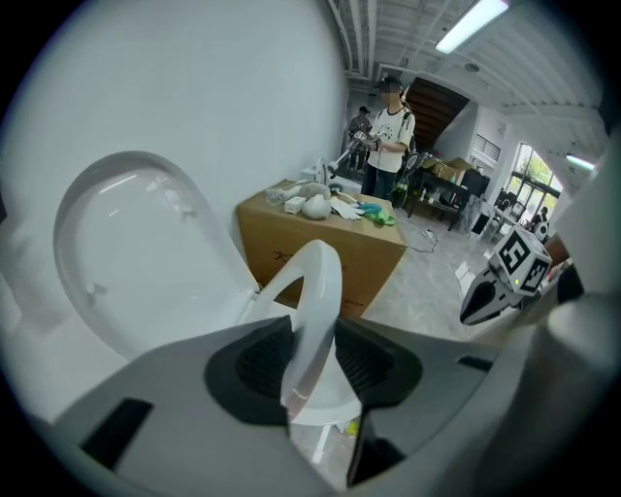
The camera is separated from the person located at <388, 135> by 1.018 metres.
In camera coordinates, the point at <304, 342> has a depth of 0.097 metres.
The point at <431, 164> is at a depth of 1.989 metres.
The distance from the person located at <388, 135> to the point at <231, 214> is 1.413 metres.
The range from the camera to the point at <317, 164> is 1.073 metres.
The z-distance from the camera to the point at <231, 214> is 0.642 metres.
From the viewpoint of this photo, the point at <190, 209> is 0.277 metres away.
The vector from the point at <190, 209> to the point at <203, 262> has a length of 0.138 metres.
